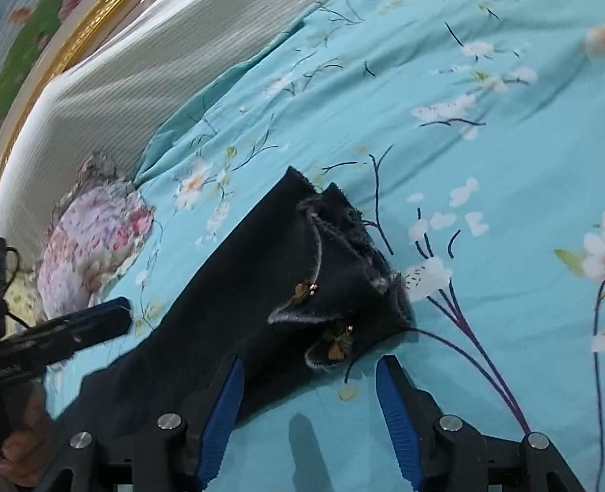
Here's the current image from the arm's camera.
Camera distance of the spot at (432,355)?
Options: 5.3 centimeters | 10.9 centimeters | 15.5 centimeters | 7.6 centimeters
10.9 centimeters

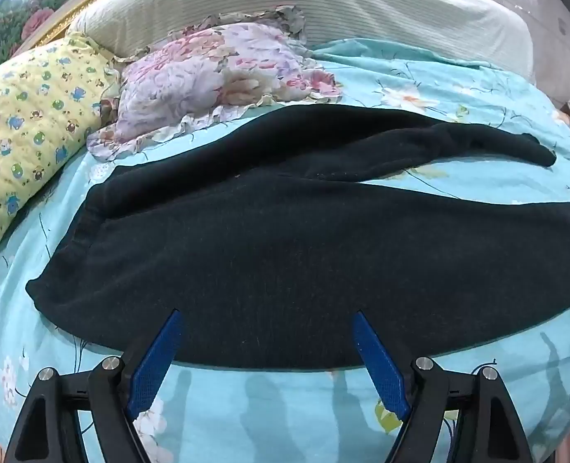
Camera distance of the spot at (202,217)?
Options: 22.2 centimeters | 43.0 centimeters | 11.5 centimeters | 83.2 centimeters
22.2 centimeters

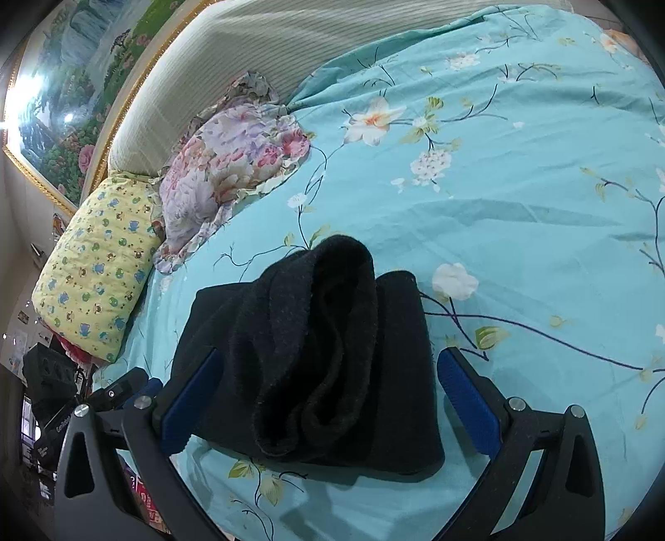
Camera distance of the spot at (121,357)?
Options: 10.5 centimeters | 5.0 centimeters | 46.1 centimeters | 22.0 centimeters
46.1 centimeters

